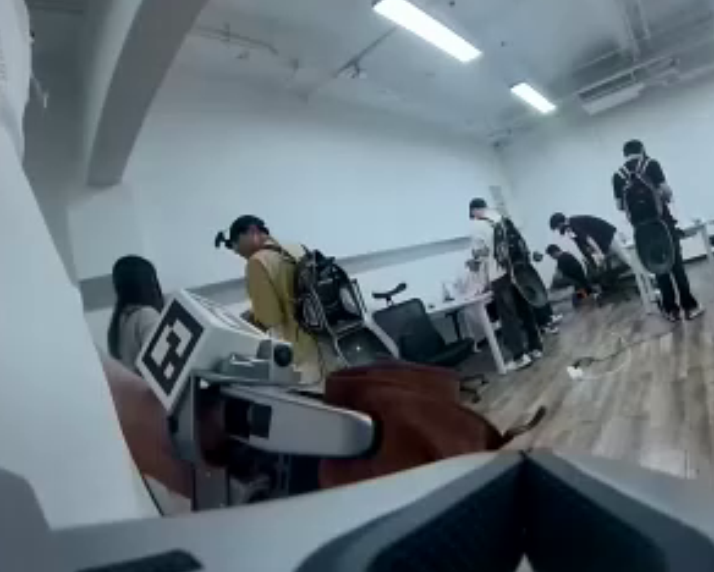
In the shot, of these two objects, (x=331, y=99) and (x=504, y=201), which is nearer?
(x=331, y=99)

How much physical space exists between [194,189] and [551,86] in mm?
4322

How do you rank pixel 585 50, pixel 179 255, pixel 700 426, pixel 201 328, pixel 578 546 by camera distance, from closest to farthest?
pixel 578 546
pixel 201 328
pixel 700 426
pixel 179 255
pixel 585 50

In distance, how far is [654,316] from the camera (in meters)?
2.55

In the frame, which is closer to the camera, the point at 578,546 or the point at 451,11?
the point at 578,546

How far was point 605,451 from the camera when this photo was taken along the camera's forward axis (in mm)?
1318

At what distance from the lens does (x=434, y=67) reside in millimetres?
3479

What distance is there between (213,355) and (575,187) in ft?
17.27

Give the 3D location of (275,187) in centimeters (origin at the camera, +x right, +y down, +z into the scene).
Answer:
(-67.0, -76.7, 307.8)

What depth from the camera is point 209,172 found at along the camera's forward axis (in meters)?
2.78

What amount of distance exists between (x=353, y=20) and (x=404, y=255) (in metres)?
2.14

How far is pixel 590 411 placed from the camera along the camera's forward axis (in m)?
1.71

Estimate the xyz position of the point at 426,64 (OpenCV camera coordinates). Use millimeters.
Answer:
(550, -2232, 3424)

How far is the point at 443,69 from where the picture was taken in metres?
3.54

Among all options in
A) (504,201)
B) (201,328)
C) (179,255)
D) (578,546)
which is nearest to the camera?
(578,546)

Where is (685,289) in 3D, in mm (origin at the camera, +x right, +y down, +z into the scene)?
(2545, 45, 2134)

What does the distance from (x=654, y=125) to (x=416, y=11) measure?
3680mm

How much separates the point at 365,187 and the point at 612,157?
3328 mm

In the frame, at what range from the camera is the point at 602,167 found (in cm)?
404.5

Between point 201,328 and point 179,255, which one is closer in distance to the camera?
point 201,328

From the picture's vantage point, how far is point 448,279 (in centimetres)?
398.9

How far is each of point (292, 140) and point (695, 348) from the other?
3514 millimetres

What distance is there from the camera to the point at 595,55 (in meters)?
3.42
